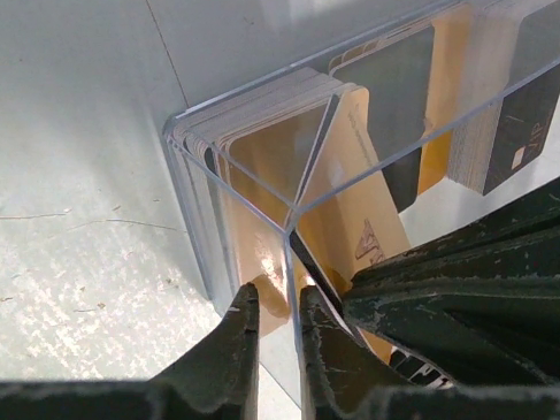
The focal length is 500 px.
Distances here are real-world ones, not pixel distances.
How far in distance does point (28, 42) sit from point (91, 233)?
0.190ft

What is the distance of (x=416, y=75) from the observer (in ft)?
0.636

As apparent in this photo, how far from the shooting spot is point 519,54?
7.66 inches

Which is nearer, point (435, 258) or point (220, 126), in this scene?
point (435, 258)

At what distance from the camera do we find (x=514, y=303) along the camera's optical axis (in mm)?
105

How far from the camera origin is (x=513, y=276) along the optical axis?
0.096 meters

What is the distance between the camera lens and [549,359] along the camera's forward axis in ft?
0.347

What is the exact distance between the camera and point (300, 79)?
0.165 metres

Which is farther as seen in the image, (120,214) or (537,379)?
(120,214)

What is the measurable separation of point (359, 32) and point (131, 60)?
0.088 m

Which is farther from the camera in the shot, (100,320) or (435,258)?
(100,320)

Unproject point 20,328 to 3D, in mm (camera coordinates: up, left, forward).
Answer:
(-36, 80, 151)

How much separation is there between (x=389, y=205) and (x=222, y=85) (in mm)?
68

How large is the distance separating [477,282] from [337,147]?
6.1 cm

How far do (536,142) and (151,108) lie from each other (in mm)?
199

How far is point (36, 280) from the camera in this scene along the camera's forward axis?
0.484 feet

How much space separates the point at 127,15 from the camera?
12.9cm

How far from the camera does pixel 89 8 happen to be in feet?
0.402

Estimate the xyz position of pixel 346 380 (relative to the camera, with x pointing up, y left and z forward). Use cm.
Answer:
(-2.7, -1.1, 7.7)

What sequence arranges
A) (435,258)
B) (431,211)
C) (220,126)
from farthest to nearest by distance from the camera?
(431,211)
(220,126)
(435,258)

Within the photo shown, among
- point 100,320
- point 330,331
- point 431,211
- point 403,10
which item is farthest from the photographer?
point 431,211

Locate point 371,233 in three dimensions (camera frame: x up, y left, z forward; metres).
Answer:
(-0.008, -0.030, 0.161)

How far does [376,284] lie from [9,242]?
101 millimetres
